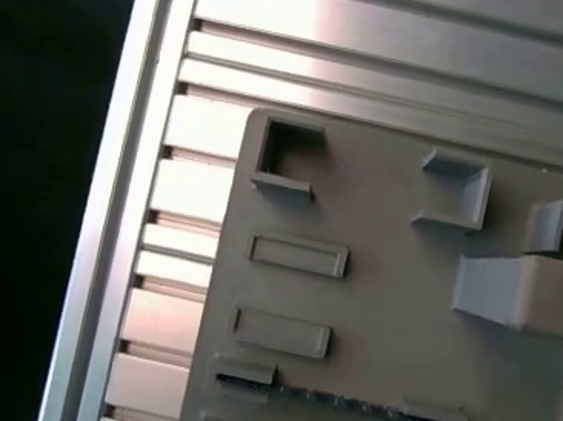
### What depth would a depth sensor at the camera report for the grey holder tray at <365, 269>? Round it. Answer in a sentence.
In this image, the depth of the grey holder tray at <365, 269> is roughly 0.35m.

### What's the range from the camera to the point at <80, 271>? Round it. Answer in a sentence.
The point at <80, 271> lies at roughly 0.37m from the camera.

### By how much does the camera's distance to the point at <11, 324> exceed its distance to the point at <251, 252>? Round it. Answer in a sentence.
Subtracting the depth of the point at <251, 252> from that of the point at <11, 324> gives 0.82m.

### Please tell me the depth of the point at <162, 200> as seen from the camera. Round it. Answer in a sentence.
In this image, the depth of the point at <162, 200> is roughly 0.37m.

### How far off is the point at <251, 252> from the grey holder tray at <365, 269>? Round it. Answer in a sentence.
Taking depth into account, the grey holder tray at <365, 269> and the point at <251, 252> are 0.07m apart.

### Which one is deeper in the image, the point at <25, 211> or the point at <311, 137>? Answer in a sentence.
When the point at <311, 137> and the point at <25, 211> are compared by camera distance, the farther is the point at <25, 211>.

